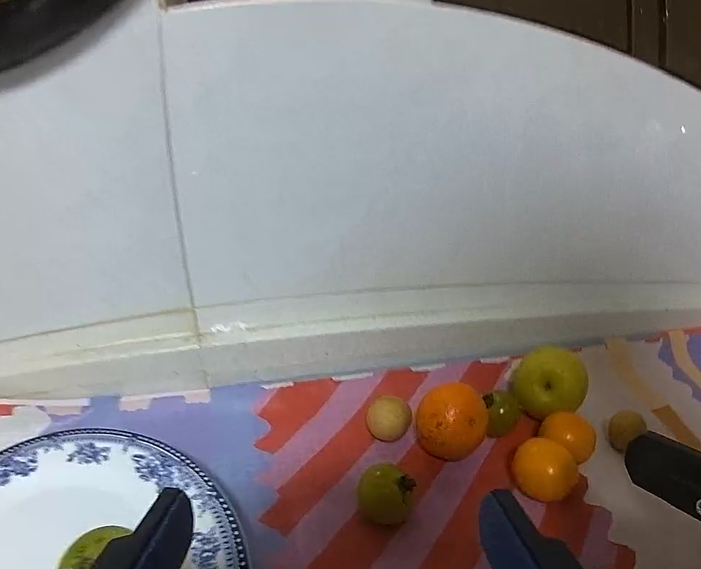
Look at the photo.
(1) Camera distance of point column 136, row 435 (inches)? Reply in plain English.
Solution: The range from the camera to point column 136, row 435 is 8.8 in.
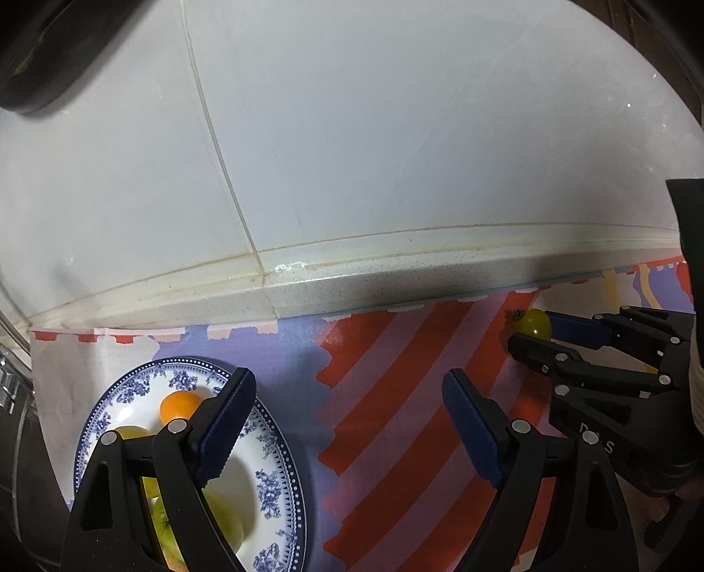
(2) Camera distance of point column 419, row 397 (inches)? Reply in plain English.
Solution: The range from the camera to point column 419, row 397 is 5.5 in.
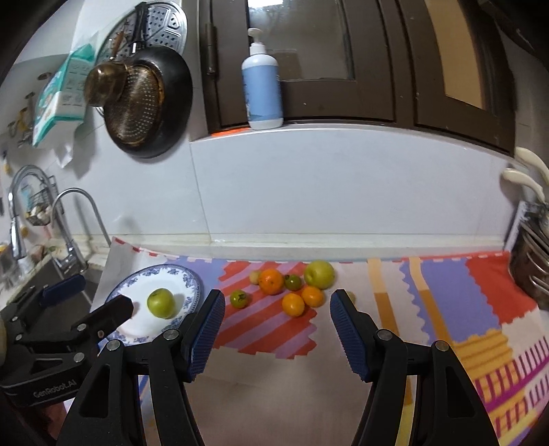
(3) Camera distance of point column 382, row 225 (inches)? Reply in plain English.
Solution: The range from the camera to point column 382, row 225 is 13.7 in.
